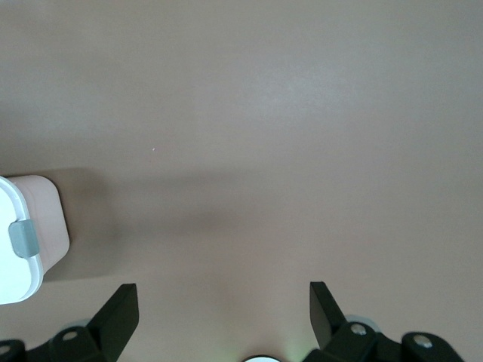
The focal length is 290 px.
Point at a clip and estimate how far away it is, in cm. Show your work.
Position in the image: (23, 240)
Endpoints: (19, 220), (28, 257)
Span in pixels = √((28 - 19)² + (257 - 220)²) = 38 px
Physical span ≈ 6.7 cm
Depth = focal length · physical span / span in pixels = 290 · 6.7 / 38 = 51.1 cm
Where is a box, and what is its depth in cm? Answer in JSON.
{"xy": [34, 226], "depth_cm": 51.7}
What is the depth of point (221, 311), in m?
0.69
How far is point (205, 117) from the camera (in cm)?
59.9
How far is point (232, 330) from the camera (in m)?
0.70
